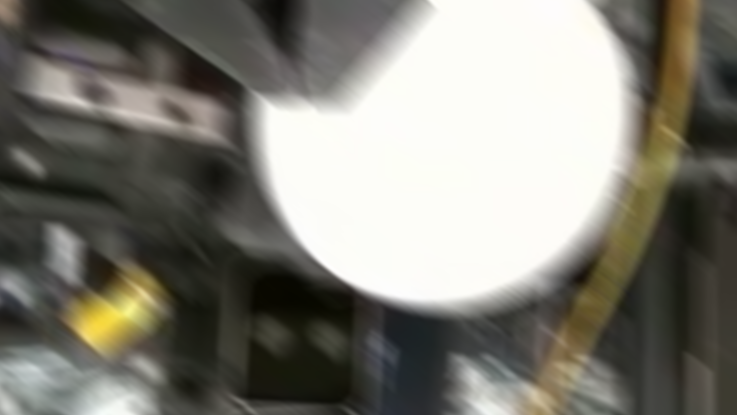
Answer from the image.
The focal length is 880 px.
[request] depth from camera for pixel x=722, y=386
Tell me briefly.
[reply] Pixel x=722, y=386 sits about 2.748 meters away.
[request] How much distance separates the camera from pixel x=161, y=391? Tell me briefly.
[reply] The camera is 0.256 meters from pixel x=161, y=391.
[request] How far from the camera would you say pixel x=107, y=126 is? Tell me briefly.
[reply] Approximately 0.212 meters.
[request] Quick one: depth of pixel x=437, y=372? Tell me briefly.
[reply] Pixel x=437, y=372 sits about 0.884 meters away.
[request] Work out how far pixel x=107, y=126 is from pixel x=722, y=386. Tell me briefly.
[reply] The distance is about 2.864 meters.
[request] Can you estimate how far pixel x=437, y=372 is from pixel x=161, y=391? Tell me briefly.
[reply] Looks like 0.652 meters.
